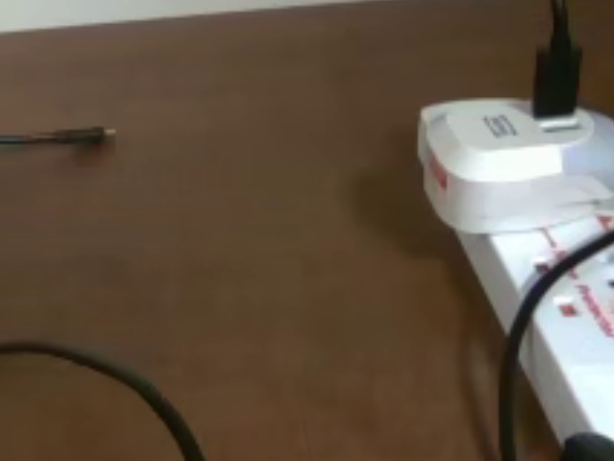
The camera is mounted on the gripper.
What's the camera's distance to point (122, 154)? -> roughly 46.7 centimetres
What's the camera's distance to point (503, 12)? -> roughly 61.3 centimetres
What's the camera's distance to point (479, 229)? -> roughly 37.5 centimetres
What's the camera's distance to point (523, 448)? -> roughly 32.8 centimetres
What's the camera's distance to point (387, 424)? -> roughly 33.1 centimetres
